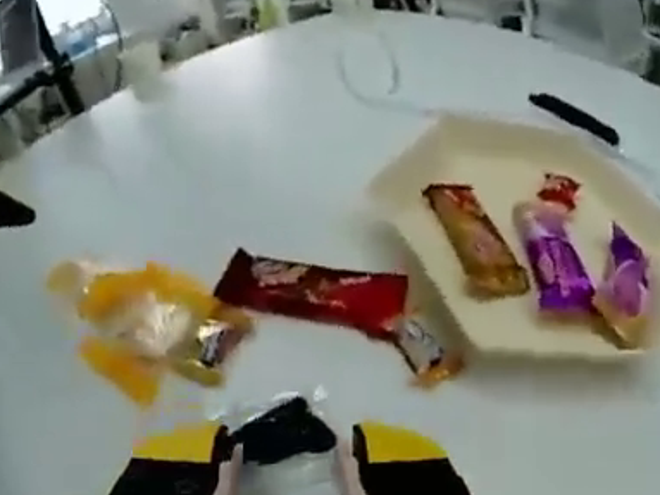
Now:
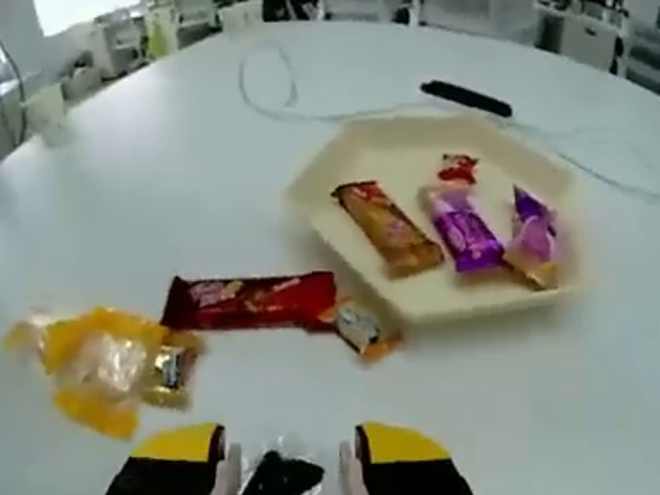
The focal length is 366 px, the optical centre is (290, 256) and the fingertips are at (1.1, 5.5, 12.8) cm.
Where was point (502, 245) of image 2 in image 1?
[592, 286]
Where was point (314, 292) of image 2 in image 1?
[382, 295]
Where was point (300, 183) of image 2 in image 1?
[388, 175]
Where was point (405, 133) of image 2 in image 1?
[509, 141]
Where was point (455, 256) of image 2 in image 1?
[542, 287]
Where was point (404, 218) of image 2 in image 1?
[495, 233]
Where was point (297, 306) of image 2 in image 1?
[361, 306]
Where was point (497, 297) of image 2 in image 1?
[577, 343]
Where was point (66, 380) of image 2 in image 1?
[100, 331]
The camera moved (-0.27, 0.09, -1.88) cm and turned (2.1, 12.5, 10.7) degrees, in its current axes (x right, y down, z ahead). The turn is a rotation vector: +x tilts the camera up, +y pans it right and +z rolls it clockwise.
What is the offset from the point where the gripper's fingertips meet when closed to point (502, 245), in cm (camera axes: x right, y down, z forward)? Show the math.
In image 1: (592, 286)
Lens distortion: too large to triangulate
Estimated depth ~ 18.6 cm
Right of the camera ~ 12.2 cm
Down from the camera ~ -0.7 cm
From the fingertips = (right, down, depth) - fingertips = (12.2, -0.7, 18.6) - (1.1, 5.5, 12.8) = (11.1, -6.2, 5.8) cm
If I closed now, would that point be between the fingertips? no
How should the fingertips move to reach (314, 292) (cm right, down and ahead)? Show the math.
In image 1: (382, 295)
Lens distortion: small
Corrected for the turn = (382, 295) rotated by (-2.1, -12.5, -10.7) degrees = (308, 297)
Disparity in x = 308 - 314 = -6 px, too small to triangulate
Estimated depth ~ 19.8 cm
Right of the camera = (x - centre x) * depth / focal length = (314 - 290) * 19.8 / 366 = 1.3 cm
Down from the camera = (y - centre y) * depth / focal length = (292 - 256) * 19.8 / 366 = 1.9 cm
From the fingertips = (right, down, depth) - fingertips = (1.3, 1.9, 19.8) - (1.1, 5.5, 12.8) = (0.2, -3.6, 7.0) cm
If I closed now, would that point be between the fingertips? no
